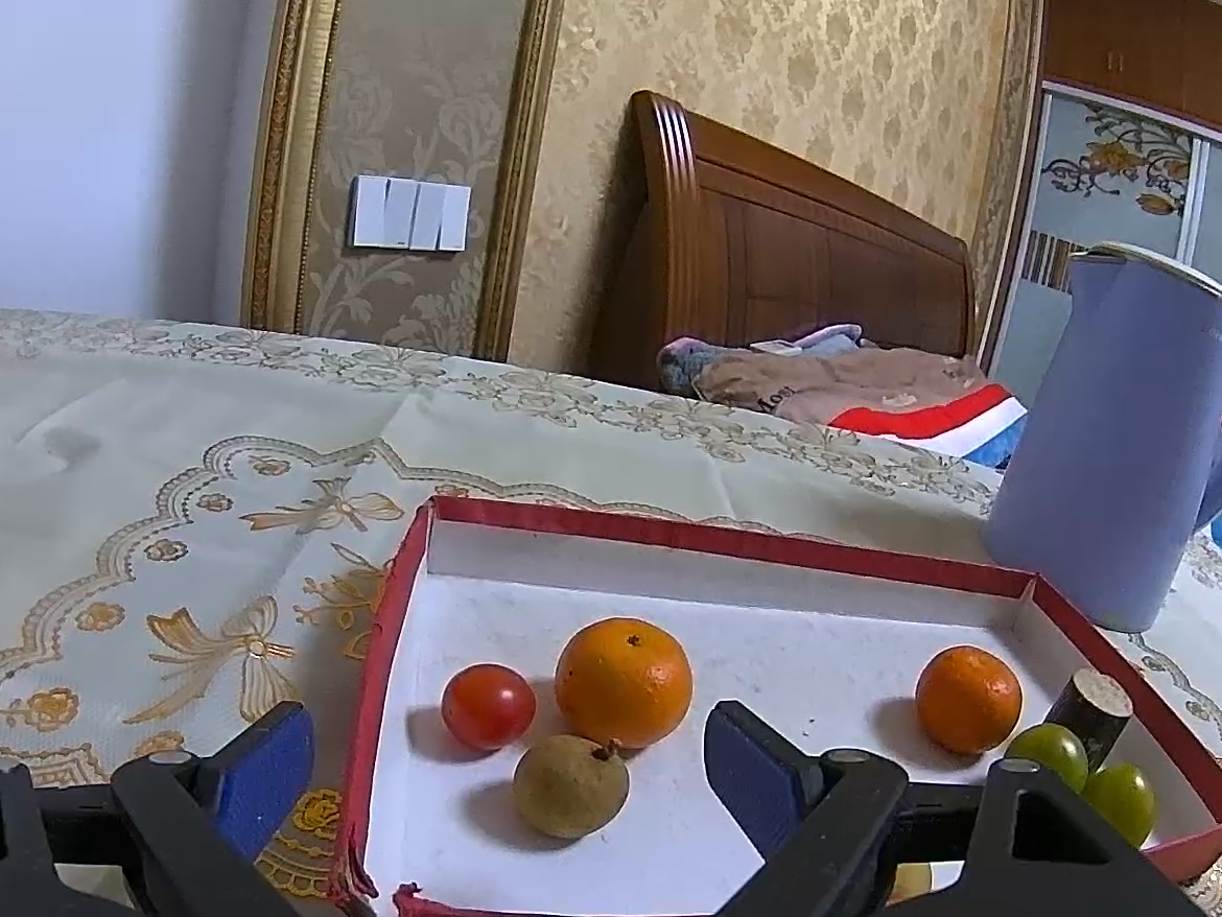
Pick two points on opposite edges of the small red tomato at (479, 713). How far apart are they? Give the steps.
Physical size ≈ 2.6 cm
Edge pixels: (456, 737), (518, 675)
Size in the image = √((518 − 456)² + (737 − 675)²) = 88 px
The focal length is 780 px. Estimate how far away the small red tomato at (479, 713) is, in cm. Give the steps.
Depth = focal length × physical size ÷ size in the image = 780 × 2.6 ÷ 88 = 23.0 cm
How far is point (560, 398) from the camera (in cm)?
58.3
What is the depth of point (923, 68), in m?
1.737
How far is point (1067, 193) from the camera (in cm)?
264.5
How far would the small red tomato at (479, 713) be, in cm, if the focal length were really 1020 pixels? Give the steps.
Depth = focal length × physical size ÷ size in the image = 1020 × 2.6 ÷ 88 = 30.1 cm
